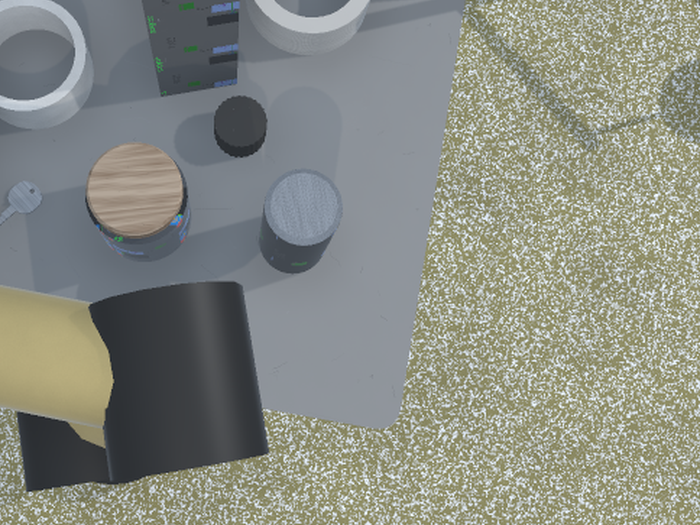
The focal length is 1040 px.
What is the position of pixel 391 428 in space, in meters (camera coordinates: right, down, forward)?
(0.032, 0.129, 0.816)

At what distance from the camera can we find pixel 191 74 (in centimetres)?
80.0

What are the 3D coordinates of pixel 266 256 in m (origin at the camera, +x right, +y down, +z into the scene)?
(-0.064, -0.004, 0.802)

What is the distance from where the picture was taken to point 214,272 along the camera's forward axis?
2.688 feet

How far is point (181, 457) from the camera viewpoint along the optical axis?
0.500m

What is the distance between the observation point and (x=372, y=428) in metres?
0.814

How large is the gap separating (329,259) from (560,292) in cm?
18.8

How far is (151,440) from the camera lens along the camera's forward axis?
19.77 inches

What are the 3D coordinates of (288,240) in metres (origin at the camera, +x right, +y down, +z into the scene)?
(-0.041, -0.015, 0.697)

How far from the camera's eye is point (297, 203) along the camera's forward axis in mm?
699

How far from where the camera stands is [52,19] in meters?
0.805

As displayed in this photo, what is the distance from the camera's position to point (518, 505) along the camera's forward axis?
81.7 centimetres

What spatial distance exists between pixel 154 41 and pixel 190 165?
0.136 m

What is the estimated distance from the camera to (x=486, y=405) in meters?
0.827
